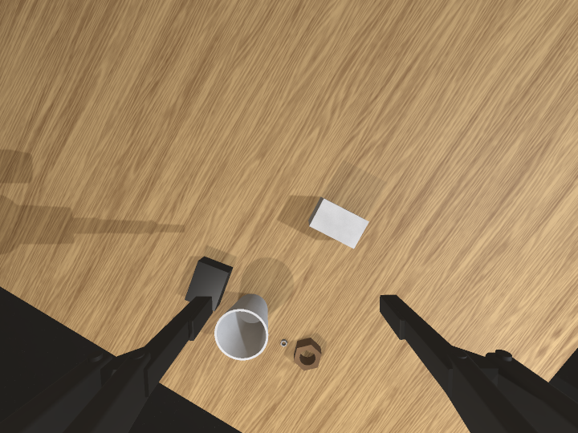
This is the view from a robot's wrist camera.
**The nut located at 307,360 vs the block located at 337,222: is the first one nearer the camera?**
no

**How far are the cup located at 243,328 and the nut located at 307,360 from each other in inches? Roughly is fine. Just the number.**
5

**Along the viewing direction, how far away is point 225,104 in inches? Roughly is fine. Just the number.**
16

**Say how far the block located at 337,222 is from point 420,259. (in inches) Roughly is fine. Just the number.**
6

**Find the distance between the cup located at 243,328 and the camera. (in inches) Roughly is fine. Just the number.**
17

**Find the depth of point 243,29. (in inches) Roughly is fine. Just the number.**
15

